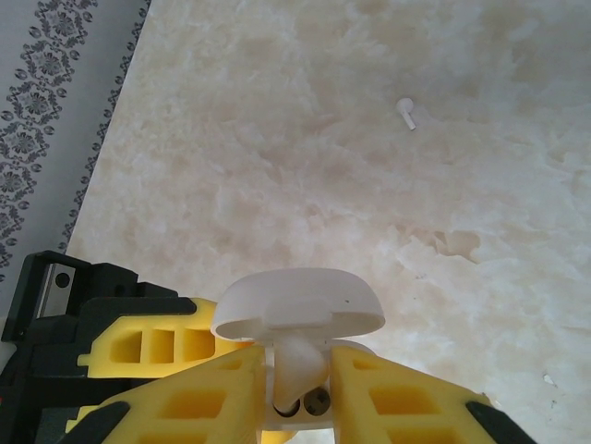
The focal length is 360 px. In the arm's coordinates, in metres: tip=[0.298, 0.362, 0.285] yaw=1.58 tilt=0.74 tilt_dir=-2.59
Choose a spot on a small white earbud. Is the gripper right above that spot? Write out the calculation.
Small white earbud: at (296, 363)
Where the gripper would land: (298, 363)
Gap right in the image ≈ 0.002 m
Gap up in the image ≈ 0.001 m
Image right, in the arm's axes = (cos(yaw), sin(yaw)) = (cos(1.58), sin(1.58)) = (-0.009, 1.000)
Image up, in the arm's axes = (-sin(yaw), cos(yaw)) = (-1.000, -0.009)
Move = gap right × image right + gap up × image up = 0.002 × (-0.009, 1.000) + 0.001 × (-1.000, -0.009) = (-0.001, 0.002) m
New position = tip + move = (0.298, 0.362) + (-0.001, 0.002) = (0.297, 0.364) m
Distance to move = √((-0.001)² + 0.002²) = 0.002 m
Lined up (within 0.02 m)? 0.002 < 0.02, so yes
